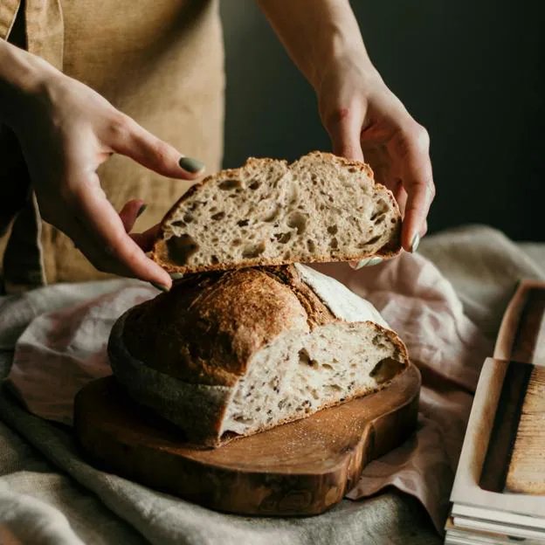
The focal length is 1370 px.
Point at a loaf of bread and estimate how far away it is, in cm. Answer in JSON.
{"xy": [252, 350], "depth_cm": 95.3}
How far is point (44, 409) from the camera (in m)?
1.064
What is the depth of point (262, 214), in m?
0.984
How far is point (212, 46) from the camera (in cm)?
138.5
